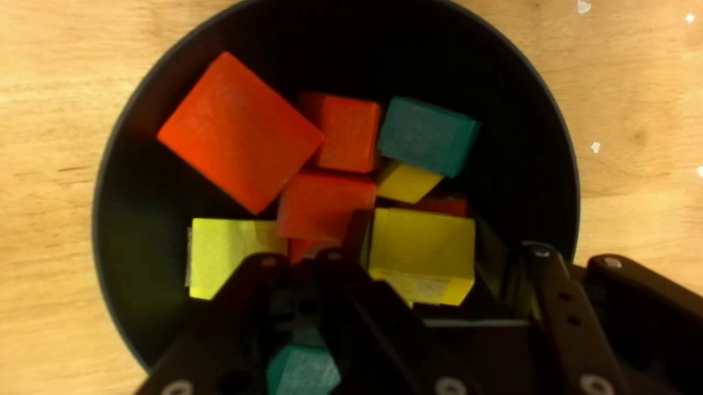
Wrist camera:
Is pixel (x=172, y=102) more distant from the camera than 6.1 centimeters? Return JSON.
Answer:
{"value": true}
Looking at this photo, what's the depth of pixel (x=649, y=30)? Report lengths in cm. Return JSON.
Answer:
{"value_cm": 21.2}
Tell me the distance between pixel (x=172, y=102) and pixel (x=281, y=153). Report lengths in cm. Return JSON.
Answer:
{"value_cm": 4.0}
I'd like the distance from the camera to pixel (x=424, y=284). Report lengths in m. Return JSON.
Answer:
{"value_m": 0.154}
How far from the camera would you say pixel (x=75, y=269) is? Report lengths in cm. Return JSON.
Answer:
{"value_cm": 19.2}
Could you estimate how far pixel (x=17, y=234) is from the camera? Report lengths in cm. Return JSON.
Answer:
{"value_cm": 18.5}
